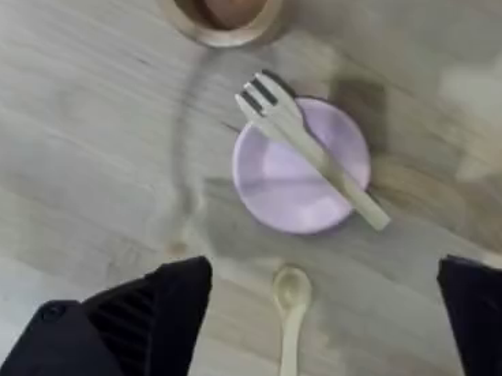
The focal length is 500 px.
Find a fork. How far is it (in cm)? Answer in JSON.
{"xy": [266, 102], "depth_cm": 27.3}
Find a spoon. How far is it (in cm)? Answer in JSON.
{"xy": [293, 289], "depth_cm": 32.8}
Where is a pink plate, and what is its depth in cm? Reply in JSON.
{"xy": [287, 194], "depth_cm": 30.0}
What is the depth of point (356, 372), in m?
0.35
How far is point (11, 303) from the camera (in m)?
0.33
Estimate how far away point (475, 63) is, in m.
0.28
